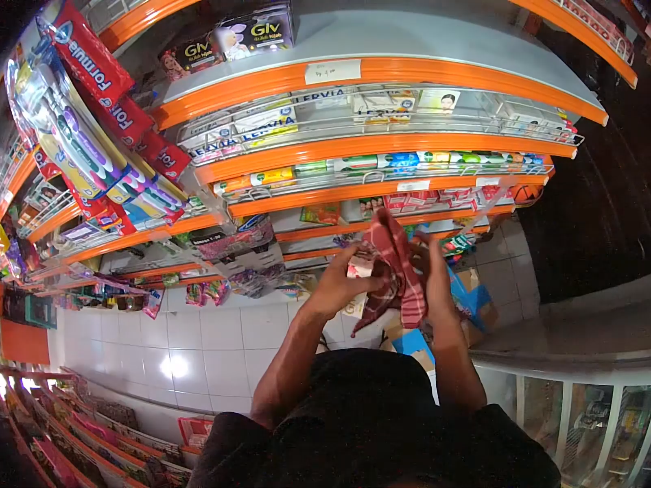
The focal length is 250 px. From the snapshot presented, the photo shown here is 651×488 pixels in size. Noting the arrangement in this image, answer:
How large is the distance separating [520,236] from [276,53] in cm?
177.8

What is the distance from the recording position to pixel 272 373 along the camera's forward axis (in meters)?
0.372

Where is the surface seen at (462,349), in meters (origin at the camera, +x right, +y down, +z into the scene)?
(0.222, 0.173, 0.340)

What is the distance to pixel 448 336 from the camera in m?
0.341

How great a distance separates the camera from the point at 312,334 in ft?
1.257

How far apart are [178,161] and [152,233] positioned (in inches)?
12.27

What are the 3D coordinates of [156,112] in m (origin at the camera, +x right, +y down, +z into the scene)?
(-0.232, -0.177, 0.247)

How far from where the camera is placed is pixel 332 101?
38.8cm

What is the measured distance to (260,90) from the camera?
0.268 m

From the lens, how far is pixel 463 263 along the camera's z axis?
1.337 metres

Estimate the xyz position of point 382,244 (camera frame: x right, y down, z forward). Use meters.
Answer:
(0.085, 0.000, 0.368)

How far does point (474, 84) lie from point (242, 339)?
5.036 feet

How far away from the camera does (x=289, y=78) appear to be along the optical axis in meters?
0.253

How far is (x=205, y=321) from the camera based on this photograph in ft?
4.552

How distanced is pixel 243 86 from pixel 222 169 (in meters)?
0.177

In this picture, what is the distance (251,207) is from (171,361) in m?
1.533

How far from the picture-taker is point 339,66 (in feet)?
0.795

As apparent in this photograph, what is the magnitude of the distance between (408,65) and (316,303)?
0.353 m
